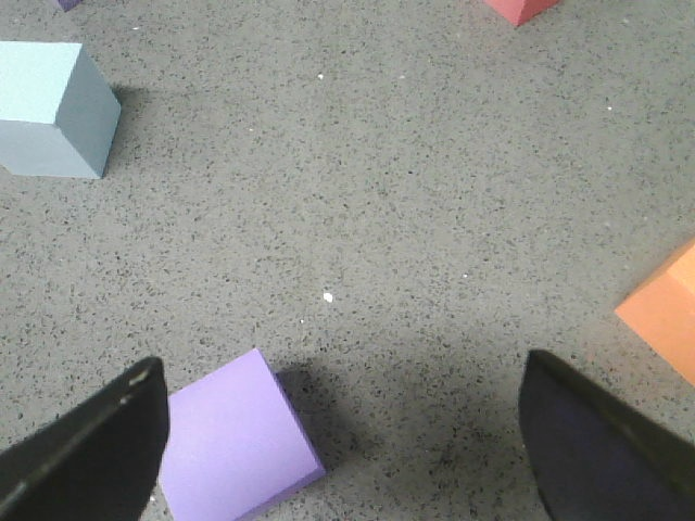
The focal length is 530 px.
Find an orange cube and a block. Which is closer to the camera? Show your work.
Orange cube: pixel (659, 308), depth ≈ 27.8 cm
Block: pixel (59, 107), depth ≈ 30.5 cm
Depths: 27.8 < 30.5
Answer: orange cube
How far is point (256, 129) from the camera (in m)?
0.37
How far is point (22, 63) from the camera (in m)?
0.32
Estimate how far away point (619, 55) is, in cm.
39.2
